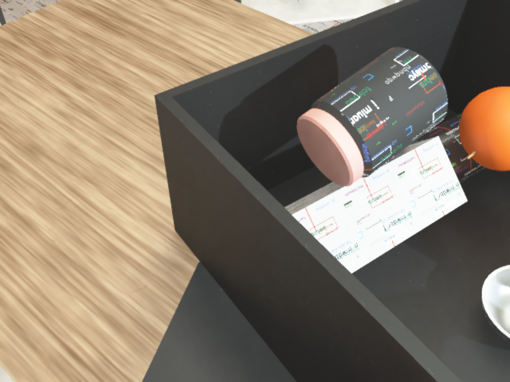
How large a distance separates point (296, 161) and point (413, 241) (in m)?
0.151

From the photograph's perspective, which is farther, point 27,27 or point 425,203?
point 27,27

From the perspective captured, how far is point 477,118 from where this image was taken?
0.532m

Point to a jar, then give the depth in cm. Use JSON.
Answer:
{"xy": [373, 115], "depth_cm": 45.2}

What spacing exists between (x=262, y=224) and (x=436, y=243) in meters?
0.253

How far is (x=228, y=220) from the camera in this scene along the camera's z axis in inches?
17.60

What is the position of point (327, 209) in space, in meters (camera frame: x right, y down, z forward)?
(0.062, 0.016, 0.480)

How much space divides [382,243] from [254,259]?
0.129m

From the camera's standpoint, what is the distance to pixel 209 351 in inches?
19.32

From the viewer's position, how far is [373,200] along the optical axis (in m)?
0.499

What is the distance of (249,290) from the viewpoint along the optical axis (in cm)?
47.5

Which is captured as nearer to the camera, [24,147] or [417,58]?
[417,58]

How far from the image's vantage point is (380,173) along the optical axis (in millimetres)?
506

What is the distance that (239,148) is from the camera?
0.556 m

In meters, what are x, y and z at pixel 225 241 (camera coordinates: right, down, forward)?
(-0.025, 0.042, 0.474)

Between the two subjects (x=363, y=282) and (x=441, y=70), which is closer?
(x=363, y=282)

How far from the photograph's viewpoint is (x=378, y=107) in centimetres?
45.4

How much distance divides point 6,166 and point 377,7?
999 millimetres
